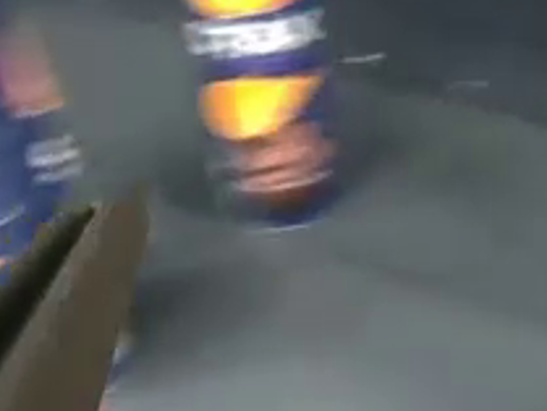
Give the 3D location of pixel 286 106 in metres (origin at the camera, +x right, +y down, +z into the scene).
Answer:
(0.007, -0.047, 0.421)

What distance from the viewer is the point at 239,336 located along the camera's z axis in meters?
0.416

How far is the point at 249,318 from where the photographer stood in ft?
1.390

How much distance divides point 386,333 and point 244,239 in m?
0.102

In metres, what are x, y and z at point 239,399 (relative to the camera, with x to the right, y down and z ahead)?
(-0.015, 0.087, 0.388)

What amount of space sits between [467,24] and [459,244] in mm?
141

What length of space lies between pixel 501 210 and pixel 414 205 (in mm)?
47

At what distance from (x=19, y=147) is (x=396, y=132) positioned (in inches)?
10.30

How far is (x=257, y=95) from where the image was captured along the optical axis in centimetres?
41.2

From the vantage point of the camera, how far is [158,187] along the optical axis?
0.509 m

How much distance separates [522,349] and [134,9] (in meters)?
0.392

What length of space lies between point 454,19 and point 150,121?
198mm

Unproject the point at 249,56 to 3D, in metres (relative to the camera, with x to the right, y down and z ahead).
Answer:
(-0.010, -0.067, 0.397)

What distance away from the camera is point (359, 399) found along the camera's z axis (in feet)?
1.240

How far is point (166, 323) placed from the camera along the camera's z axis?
430mm

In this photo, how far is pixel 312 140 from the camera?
0.445m

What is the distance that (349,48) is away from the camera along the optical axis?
558mm

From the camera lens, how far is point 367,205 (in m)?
0.472
